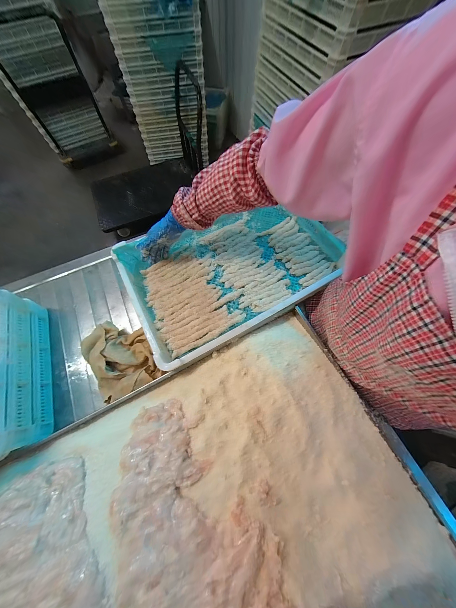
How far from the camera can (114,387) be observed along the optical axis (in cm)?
48.9

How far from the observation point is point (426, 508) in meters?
0.35

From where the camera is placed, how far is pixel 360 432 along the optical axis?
0.40 meters

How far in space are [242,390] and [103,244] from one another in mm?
2281

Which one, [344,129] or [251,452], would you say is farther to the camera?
[251,452]

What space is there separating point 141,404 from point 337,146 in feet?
1.89

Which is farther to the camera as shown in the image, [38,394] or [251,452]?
[38,394]

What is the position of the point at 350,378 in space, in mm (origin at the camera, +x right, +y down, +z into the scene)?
(287, 176, 451)

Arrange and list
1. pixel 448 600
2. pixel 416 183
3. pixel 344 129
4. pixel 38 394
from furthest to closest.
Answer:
pixel 38 394, pixel 448 600, pixel 344 129, pixel 416 183

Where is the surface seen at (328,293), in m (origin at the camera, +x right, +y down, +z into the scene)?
(0.266, -0.027, 0.511)

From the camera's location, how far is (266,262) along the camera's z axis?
584mm

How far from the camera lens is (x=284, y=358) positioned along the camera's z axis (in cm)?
46.0

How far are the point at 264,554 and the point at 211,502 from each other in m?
0.11

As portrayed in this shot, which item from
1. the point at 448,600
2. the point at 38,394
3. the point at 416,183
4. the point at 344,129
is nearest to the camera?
the point at 416,183

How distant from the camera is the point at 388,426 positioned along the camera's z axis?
483mm

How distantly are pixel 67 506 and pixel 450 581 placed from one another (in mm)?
672

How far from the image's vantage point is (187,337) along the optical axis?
1.621 ft

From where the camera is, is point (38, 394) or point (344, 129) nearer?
point (344, 129)

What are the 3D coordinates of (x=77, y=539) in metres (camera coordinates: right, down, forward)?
(-0.255, 0.398, 0.326)

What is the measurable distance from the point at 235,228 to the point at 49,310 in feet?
2.21

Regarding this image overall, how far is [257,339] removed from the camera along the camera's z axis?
49.3 cm

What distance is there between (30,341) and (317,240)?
0.90 m

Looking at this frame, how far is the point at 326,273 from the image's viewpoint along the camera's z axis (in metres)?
0.56
